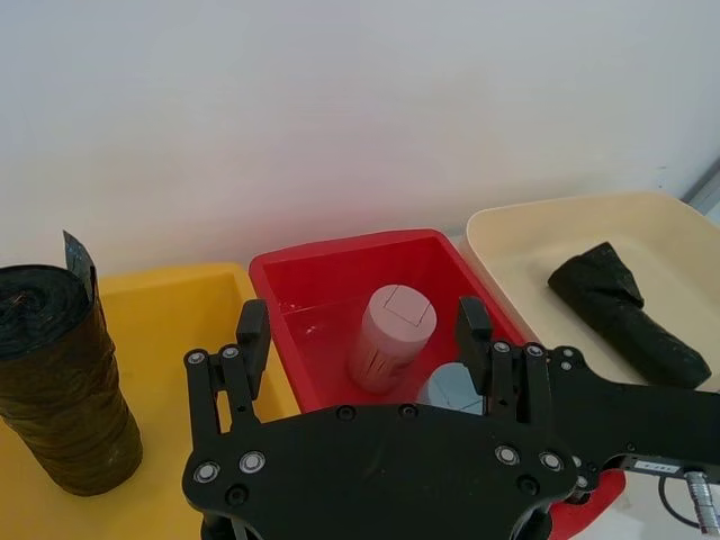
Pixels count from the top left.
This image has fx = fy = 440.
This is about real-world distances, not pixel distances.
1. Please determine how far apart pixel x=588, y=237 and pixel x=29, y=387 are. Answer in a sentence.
My estimate is 0.61 m.
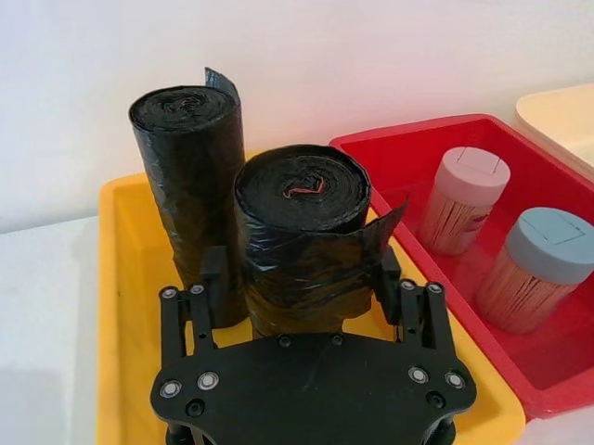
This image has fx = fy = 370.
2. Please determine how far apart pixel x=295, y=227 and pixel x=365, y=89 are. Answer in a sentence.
My estimate is 0.30 m.
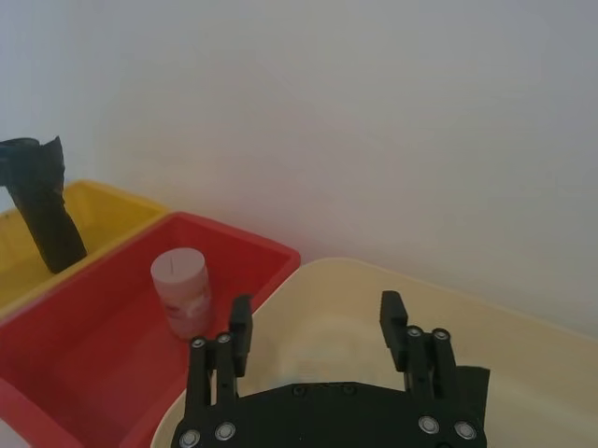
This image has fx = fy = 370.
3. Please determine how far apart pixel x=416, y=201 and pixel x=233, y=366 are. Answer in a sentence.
My estimate is 0.29 m.
